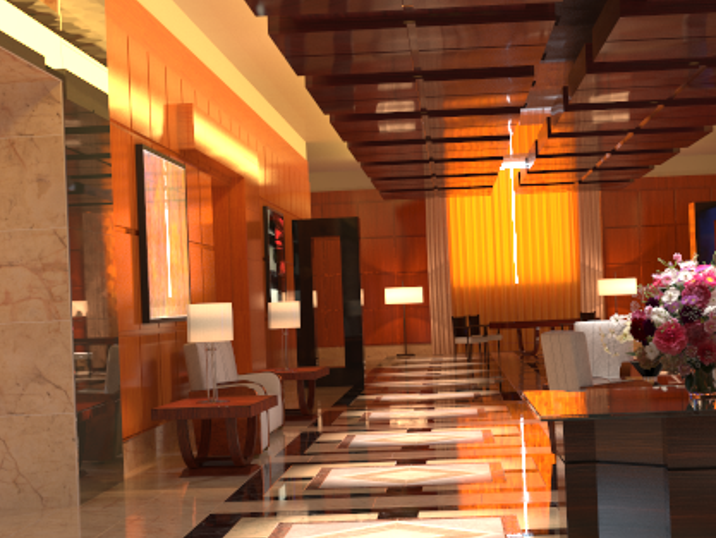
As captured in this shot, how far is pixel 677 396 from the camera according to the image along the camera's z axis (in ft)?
22.8

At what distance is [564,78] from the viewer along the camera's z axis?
20729 mm

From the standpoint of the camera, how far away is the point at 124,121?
1195 cm

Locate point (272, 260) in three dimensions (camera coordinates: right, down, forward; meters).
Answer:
(-1.18, -0.11, 20.90)

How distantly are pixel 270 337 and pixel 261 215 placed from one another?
169cm

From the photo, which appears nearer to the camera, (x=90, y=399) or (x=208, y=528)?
(x=208, y=528)

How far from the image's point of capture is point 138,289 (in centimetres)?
1219

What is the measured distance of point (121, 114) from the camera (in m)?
11.8

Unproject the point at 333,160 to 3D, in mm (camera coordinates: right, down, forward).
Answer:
(-494, -2235, 31573)

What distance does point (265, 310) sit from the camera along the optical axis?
20346 millimetres

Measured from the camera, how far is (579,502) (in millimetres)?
6682

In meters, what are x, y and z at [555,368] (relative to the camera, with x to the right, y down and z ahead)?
(1.45, 0.73, 11.14)

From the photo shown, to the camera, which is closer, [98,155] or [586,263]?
[98,155]

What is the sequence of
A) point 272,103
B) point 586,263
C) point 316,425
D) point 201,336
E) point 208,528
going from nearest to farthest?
point 208,528 < point 201,336 < point 316,425 < point 272,103 < point 586,263

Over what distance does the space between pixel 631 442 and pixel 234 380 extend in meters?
8.45

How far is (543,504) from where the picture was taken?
8929 millimetres

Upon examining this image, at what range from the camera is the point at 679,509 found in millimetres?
6263

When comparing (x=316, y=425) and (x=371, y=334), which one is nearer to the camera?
(x=316, y=425)

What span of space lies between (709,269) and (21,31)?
14.3 feet

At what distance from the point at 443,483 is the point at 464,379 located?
1304 centimetres

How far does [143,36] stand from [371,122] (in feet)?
16.1

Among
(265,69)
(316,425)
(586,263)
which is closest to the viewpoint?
(316,425)

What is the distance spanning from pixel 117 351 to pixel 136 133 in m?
2.22
